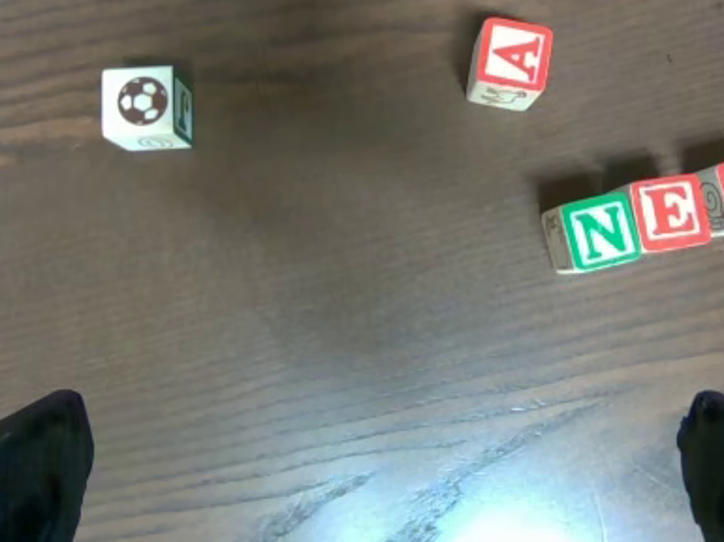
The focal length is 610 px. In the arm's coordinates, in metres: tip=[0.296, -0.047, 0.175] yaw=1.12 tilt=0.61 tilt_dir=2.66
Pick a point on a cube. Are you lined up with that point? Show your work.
Cube: at (512, 53)
Going straight down, the gripper lands at: (368, 348)
Offset right in the image ≈ 0.061 m
Offset up in the image ≈ 0.127 m
Image right, in the arm's axes = (cos(yaw), sin(yaw)) = (cos(1.12), sin(1.12)) = (0.436, 0.900)
Image up, in the arm's axes = (-sin(yaw), cos(yaw)) = (-0.900, 0.436)
Move = offset right × image right + offset up × image up = 0.061 × (0.436, 0.900) + 0.127 × (-0.900, 0.436) = (-0.088, 0.110) m
Goal = tip + move = (0.296, -0.047) + (-0.088, 0.110) = (0.208, 0.063) m
Length of the move = √((-0.088)² + 0.110²) = 0.141 m
Lined up (within 0.02 m)? 0.141 ≥ 0.02, so no
